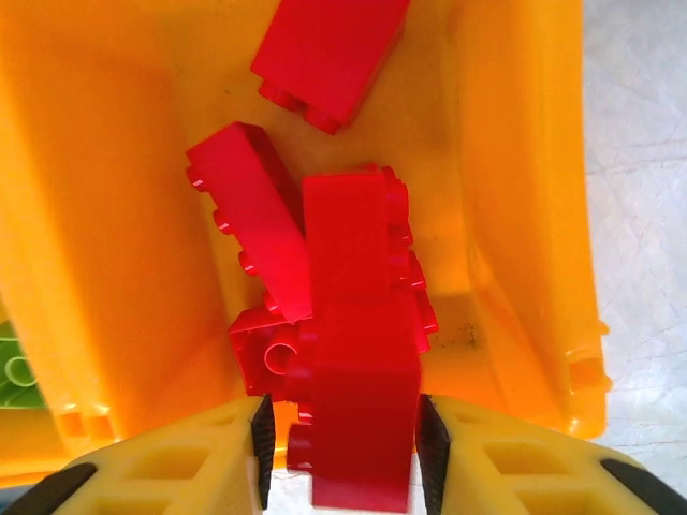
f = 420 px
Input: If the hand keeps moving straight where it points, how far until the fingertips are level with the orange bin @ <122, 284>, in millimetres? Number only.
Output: 27
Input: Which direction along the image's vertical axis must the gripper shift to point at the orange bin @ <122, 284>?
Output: up
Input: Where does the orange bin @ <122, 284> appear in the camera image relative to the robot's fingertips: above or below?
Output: above
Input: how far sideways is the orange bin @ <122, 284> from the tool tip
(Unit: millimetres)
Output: 58 to the left
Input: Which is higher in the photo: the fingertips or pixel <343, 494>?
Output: the fingertips
